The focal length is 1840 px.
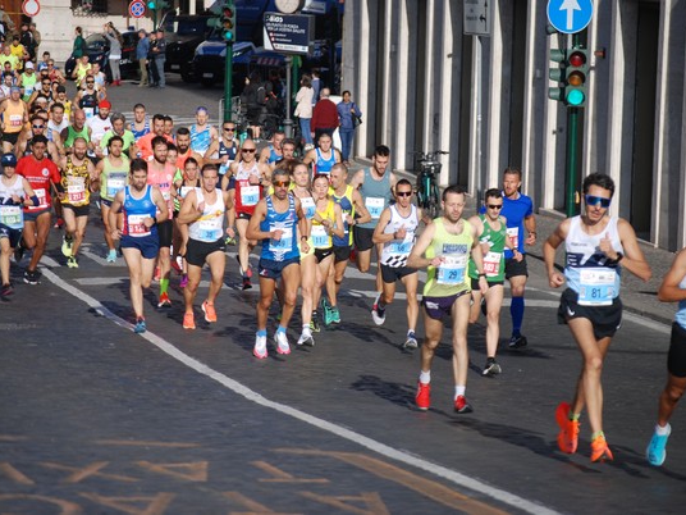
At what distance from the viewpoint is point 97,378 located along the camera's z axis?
15269 millimetres

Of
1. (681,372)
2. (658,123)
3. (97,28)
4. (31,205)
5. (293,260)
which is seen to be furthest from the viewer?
(97,28)

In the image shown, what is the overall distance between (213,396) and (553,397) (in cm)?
273

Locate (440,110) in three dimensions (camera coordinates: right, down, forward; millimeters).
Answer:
(1834, -2745, 34473)

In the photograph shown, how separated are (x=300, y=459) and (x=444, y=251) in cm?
275

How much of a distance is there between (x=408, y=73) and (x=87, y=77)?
669 centimetres

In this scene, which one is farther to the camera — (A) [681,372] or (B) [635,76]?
(B) [635,76]

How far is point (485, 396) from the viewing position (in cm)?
1477

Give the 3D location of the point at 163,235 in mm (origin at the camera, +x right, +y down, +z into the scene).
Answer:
(-1976, -246, 20215)

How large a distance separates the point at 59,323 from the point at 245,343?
2.19 meters

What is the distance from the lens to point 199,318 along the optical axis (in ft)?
62.2

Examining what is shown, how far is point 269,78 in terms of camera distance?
49.2 meters

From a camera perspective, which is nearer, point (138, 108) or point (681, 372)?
point (681, 372)

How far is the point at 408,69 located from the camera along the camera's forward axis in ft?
122

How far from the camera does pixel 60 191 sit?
23555 mm

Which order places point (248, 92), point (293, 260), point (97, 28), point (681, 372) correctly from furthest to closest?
1. point (97, 28)
2. point (248, 92)
3. point (293, 260)
4. point (681, 372)

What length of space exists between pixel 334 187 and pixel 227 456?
7.38 metres

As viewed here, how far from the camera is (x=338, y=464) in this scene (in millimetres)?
11945

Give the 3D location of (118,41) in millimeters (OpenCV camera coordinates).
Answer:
(-6987, -6709, 57236)

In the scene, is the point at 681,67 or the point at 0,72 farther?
the point at 0,72

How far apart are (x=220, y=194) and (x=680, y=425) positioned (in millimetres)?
6647

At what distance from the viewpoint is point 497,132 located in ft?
105

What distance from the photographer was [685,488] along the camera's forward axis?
1138 cm
